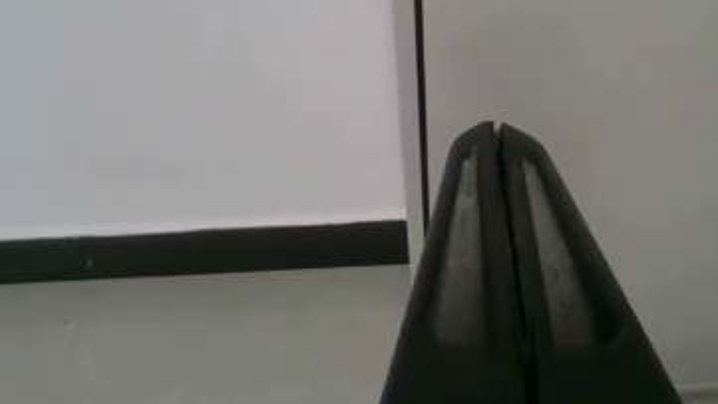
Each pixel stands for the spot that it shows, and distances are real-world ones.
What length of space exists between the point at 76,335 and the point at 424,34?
57.2 centimetres

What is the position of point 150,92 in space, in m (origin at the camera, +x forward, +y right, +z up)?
(0.568, -0.172, 0.092)

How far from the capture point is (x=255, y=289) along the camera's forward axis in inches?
27.55

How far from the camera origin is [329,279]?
2.286ft

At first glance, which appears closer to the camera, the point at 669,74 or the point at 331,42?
the point at 669,74

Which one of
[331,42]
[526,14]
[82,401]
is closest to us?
[526,14]

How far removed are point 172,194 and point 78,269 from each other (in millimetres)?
151

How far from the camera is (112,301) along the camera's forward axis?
71.0 centimetres

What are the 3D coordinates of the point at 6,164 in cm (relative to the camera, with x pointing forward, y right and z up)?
(62.9, -31.4, 3.5)

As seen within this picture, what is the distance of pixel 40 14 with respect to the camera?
1.713 feet

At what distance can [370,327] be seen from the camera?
0.653 meters

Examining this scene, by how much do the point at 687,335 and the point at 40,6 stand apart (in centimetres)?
51.3

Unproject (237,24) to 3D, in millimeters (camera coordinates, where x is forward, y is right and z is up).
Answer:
(520, -93, 138)

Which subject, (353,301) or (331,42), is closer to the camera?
(331,42)

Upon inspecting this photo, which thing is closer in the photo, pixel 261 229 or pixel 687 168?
pixel 687 168

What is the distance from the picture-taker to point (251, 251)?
2.277 ft

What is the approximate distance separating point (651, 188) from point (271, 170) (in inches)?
15.46

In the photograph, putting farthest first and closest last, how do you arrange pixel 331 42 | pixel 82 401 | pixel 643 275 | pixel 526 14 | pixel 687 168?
pixel 82 401, pixel 331 42, pixel 643 275, pixel 687 168, pixel 526 14

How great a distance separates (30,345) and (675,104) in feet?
2.112

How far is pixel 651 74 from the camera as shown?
0.251 meters

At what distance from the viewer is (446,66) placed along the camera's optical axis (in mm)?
247

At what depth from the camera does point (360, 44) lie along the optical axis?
1.723 ft

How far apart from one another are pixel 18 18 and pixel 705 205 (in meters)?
0.501
